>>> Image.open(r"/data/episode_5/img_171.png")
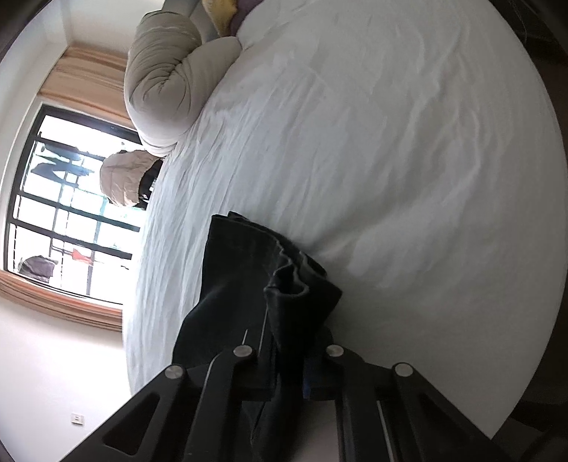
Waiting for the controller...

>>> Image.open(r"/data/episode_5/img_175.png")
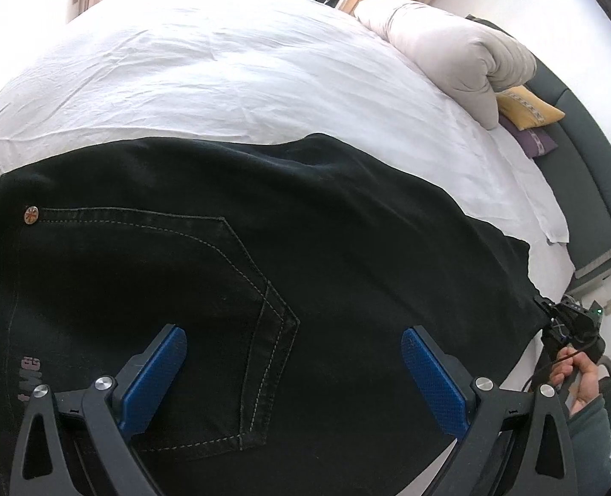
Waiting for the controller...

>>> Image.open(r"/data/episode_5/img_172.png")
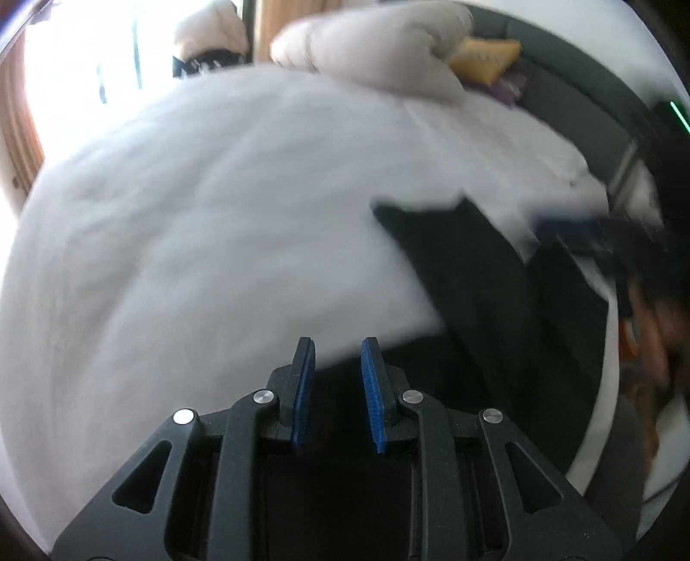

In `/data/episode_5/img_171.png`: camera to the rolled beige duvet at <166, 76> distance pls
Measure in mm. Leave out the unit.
618
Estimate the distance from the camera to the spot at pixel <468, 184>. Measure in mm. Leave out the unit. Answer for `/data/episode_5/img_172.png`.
382
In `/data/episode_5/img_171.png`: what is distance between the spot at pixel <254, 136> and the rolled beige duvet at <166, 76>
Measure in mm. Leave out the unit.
695
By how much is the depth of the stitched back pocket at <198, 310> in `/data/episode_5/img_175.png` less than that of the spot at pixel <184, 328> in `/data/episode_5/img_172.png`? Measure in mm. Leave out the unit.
55
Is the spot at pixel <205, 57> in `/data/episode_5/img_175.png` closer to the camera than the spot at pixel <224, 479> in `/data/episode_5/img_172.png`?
No.
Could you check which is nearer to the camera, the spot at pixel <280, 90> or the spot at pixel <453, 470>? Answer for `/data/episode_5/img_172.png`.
spot at pixel <453, 470>
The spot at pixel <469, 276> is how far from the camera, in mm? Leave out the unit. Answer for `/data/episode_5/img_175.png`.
228
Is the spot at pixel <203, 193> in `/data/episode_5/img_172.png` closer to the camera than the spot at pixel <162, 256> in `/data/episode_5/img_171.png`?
Yes.
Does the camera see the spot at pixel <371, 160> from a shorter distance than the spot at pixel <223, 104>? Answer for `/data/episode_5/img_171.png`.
Yes.
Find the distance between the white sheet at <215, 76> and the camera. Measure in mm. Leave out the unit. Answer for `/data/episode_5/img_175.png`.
213
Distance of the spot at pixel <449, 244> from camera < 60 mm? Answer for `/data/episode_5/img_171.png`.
No.
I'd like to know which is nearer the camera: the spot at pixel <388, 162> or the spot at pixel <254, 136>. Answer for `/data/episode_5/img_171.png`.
spot at pixel <388, 162>
